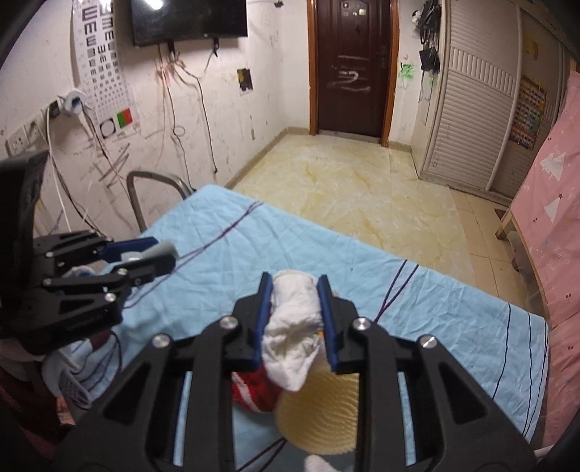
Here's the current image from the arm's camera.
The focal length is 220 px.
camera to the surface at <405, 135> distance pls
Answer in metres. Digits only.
2.09

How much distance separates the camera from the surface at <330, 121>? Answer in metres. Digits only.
2.33

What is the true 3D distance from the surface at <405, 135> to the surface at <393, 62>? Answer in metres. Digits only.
0.83

